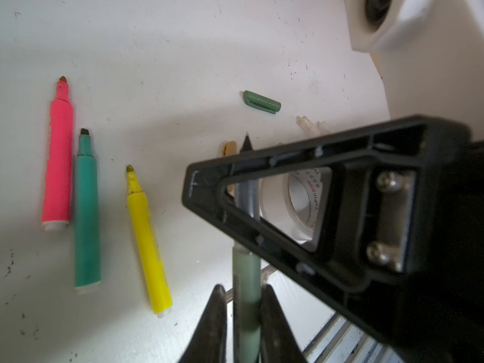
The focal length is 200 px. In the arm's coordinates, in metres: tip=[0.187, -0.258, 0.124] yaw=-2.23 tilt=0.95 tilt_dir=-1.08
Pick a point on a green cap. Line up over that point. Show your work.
Green cap: pixel (261, 102)
Going straight down, the gripper lands at: (181, 283)
Error right in the picture ≈ 0.082 m
Error up in the picture ≈ 0.211 m
Picture right, in the arm's axes = (cos(yaw), sin(yaw)) = (cos(-2.23), sin(-2.23)) = (-0.612, -0.790)
Picture up, in the arm's axes = (-sin(yaw), cos(yaw)) = (0.790, -0.612)
Move = error right · picture right + error up · picture up = 0.082 · (-0.612, -0.790) + 0.211 · (0.790, -0.612) = (0.117, -0.194) m
New position = tip + move = (0.187, -0.258) + (0.117, -0.194) = (0.304, -0.452) m
Length of the move = √(0.117² + (-0.194)²) = 0.227 m
Lined up already (within 0.02 m)? 0.227 ≥ 0.02, so no
